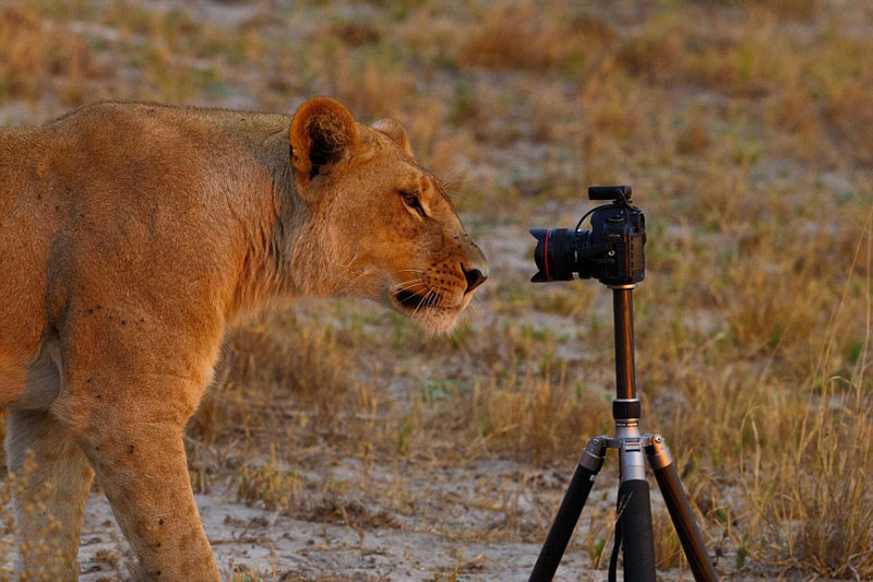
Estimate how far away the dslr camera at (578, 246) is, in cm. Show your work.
Endpoints: (529, 231), (646, 231)
Physical span ≈ 30.1 cm
Span in the image = 646 - 529 = 117 px
Focal length ≈ 2570 px
Distance from the camera = focal length × physical span / span in the image = 2570 × 30.1 / 117 = 661.2 cm
